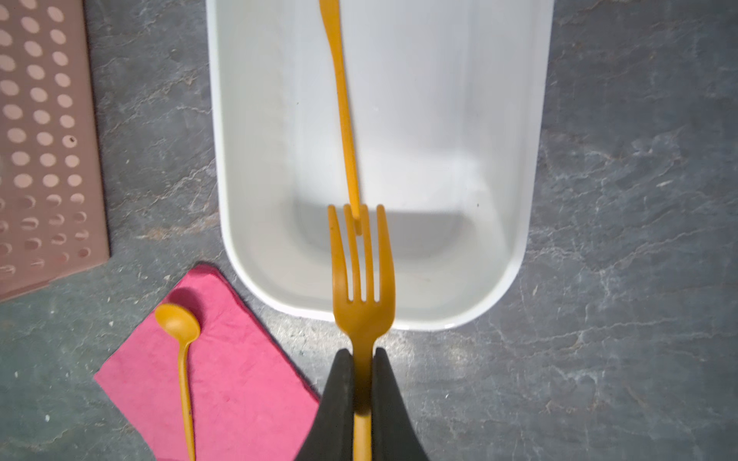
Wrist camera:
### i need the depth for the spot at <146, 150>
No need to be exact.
Around 9 inches.

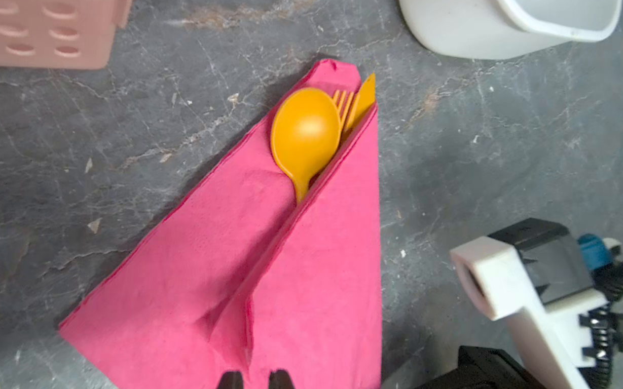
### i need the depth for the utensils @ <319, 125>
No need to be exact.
Around 7 inches.

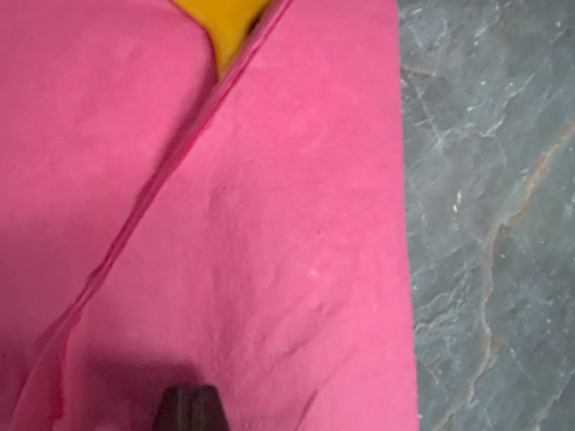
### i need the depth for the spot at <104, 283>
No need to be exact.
Around 3 inches.

